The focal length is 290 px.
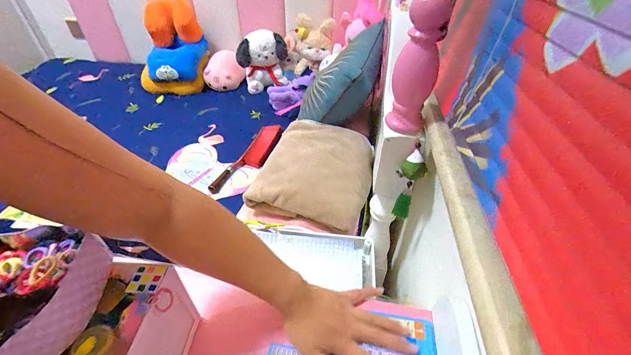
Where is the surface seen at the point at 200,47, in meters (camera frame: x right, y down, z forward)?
(-0.643, -0.725, 1.629)

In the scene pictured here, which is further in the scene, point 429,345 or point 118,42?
point 118,42

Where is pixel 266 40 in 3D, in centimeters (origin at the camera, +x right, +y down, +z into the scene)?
(-25.1, -71.0, 151.0)

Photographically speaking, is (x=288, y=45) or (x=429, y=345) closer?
(x=429, y=345)

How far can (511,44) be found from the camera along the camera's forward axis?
28.6cm

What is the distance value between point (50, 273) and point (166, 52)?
1.60 meters

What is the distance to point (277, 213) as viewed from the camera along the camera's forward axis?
776 mm

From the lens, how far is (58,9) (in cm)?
168.3

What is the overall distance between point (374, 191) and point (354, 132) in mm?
439

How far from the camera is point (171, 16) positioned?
5.171ft

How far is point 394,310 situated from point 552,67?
0.34 m

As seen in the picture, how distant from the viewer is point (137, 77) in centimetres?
164.9

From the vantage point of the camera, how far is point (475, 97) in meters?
0.35

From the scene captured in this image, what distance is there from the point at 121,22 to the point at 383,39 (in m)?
1.55

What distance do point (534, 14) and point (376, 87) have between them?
812 mm

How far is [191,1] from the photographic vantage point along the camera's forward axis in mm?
1597

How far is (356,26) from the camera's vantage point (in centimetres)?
121.9

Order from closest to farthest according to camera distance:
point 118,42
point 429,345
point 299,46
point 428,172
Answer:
1. point 429,345
2. point 428,172
3. point 299,46
4. point 118,42

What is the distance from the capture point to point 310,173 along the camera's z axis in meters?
0.83

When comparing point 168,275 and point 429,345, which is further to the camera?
point 429,345

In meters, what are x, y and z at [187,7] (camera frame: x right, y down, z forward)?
(-0.686, -0.907, 1.561)

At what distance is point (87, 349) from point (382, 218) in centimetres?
50.3

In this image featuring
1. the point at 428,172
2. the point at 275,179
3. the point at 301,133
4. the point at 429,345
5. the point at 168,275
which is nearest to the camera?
the point at 168,275
